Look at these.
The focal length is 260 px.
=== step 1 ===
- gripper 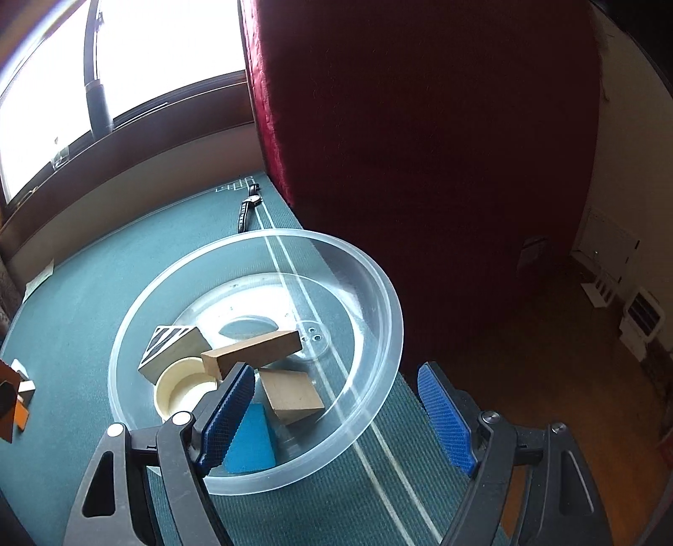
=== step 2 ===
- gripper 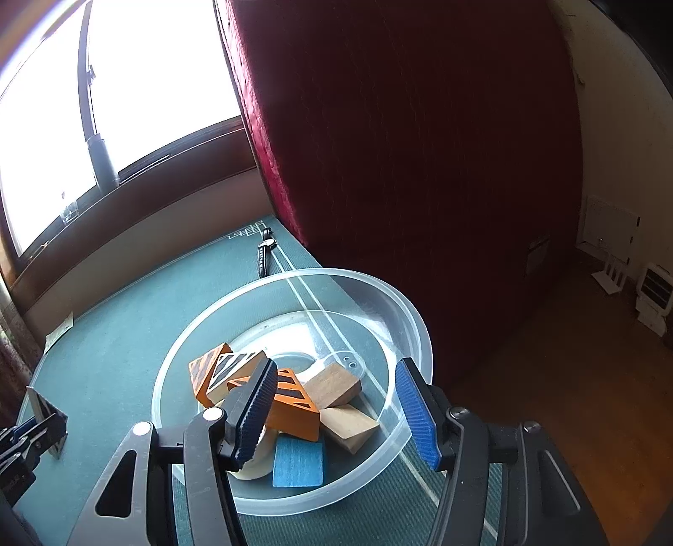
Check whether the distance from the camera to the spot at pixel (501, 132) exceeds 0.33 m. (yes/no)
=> Yes.
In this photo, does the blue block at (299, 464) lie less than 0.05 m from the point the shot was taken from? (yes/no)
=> No.
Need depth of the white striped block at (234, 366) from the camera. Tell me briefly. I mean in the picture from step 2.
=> It's 0.182 m away.
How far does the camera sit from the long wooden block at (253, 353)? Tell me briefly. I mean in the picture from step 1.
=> It's roughly 0.145 m from the lens.
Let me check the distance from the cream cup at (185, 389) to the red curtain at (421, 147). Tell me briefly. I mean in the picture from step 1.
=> approx 0.493 m
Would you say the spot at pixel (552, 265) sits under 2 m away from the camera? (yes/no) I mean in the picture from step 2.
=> Yes.
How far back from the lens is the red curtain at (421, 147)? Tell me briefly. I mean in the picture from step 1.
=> That's 0.402 m.
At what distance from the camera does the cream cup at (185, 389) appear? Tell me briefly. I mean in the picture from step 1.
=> Its depth is about 0.147 m.
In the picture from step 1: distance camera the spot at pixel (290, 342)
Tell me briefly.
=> I'd estimate 0.162 m.
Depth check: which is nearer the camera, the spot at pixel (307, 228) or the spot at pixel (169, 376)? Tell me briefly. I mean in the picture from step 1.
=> Pretty sure it's the spot at pixel (169, 376).
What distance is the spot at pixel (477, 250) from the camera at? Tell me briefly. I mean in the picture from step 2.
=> 0.607 m or so.
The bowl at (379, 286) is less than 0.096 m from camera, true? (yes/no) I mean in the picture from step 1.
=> No.
